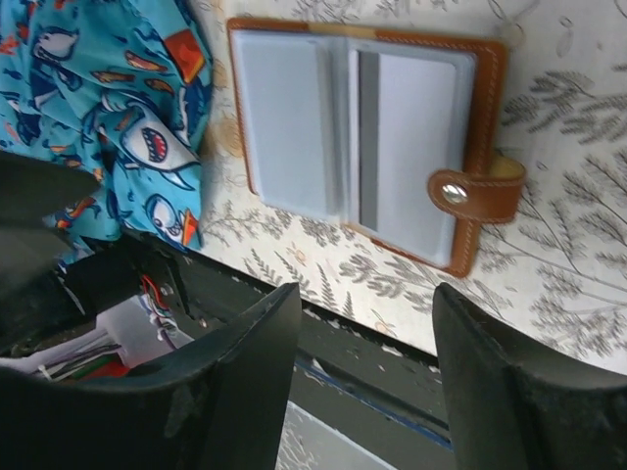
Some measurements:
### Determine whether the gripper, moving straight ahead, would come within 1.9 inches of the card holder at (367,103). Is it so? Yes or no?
yes

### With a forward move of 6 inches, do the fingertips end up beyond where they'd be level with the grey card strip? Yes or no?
yes

